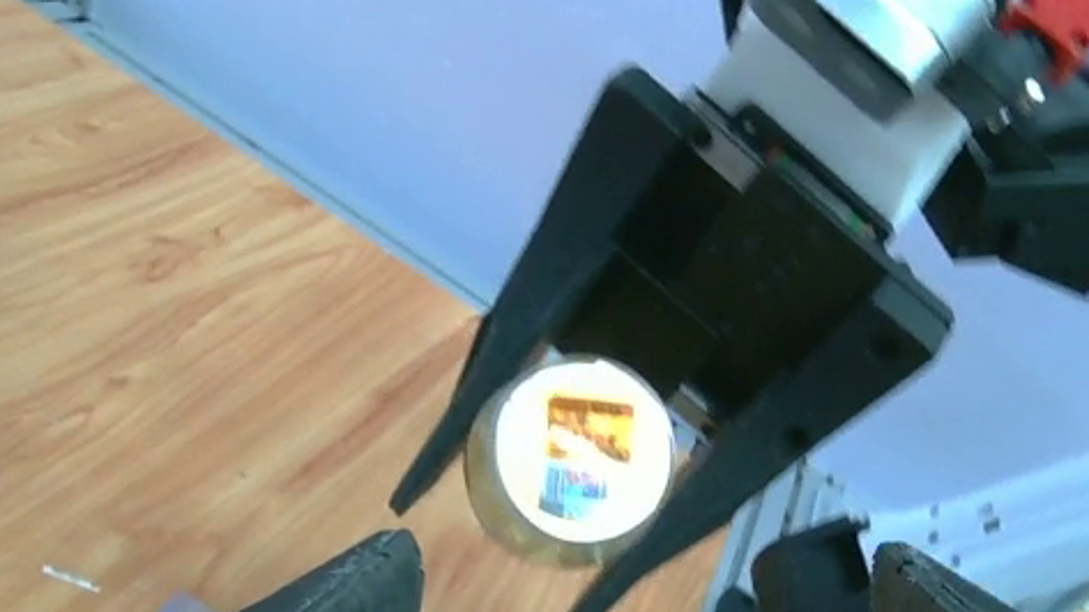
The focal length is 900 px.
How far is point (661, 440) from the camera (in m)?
0.192
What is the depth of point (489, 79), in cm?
72.6
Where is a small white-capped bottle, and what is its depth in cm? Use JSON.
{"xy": [572, 447], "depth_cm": 18.5}
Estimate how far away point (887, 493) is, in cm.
82.0
